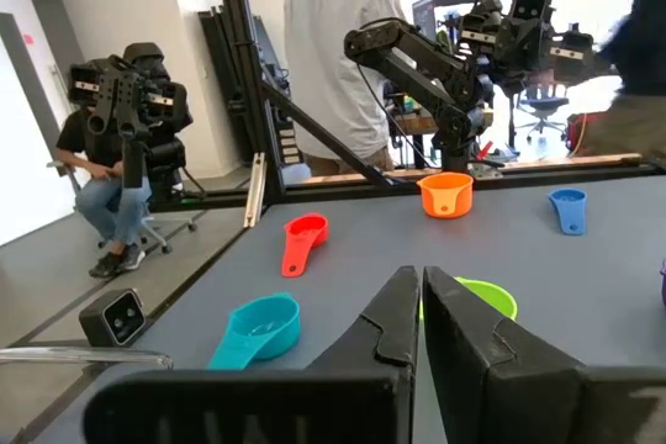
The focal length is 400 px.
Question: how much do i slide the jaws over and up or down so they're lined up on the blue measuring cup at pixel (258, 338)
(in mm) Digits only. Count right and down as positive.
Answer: (-132, 169)

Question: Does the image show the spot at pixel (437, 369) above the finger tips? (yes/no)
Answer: No.

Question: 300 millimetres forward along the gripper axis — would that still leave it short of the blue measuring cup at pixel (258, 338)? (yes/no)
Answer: No.

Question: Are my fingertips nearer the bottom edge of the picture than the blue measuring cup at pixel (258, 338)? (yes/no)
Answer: No.

